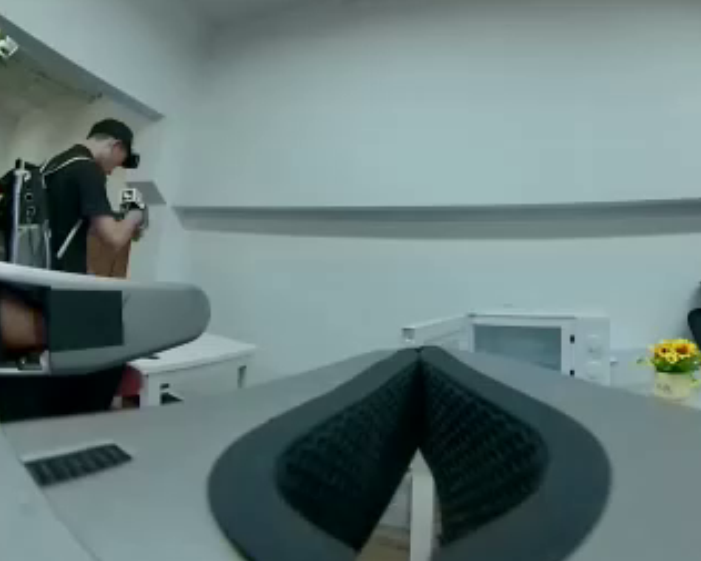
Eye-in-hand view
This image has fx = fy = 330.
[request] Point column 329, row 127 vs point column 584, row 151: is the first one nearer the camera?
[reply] No
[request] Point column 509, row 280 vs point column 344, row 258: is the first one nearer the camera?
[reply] Yes
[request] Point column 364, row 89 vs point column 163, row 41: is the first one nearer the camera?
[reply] Yes
